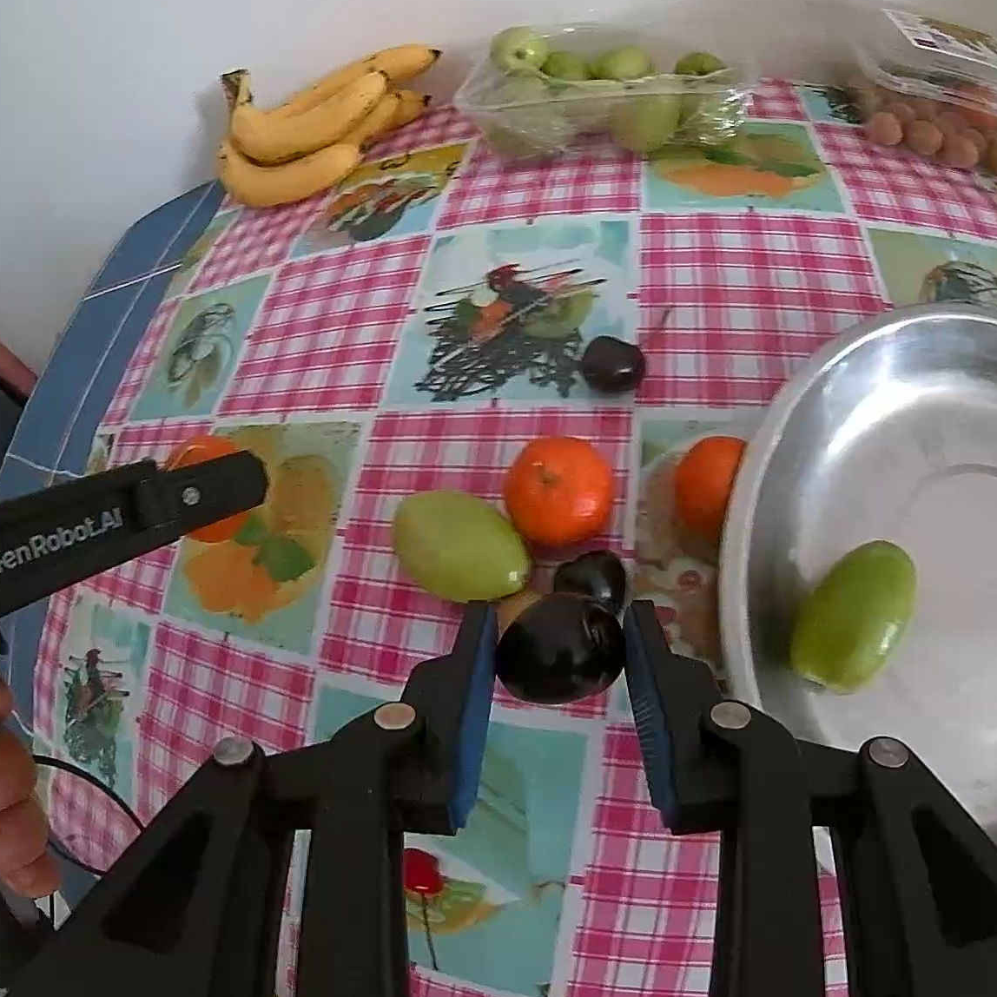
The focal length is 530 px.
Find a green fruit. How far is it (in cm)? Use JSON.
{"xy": [459, 544], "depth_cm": 18.0}
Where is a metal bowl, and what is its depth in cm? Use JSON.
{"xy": [948, 335], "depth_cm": 17.3}
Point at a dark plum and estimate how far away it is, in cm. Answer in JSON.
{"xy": [559, 648], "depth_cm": 11.0}
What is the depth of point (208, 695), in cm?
21.1
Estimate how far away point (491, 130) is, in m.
0.282
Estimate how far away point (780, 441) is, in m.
0.170
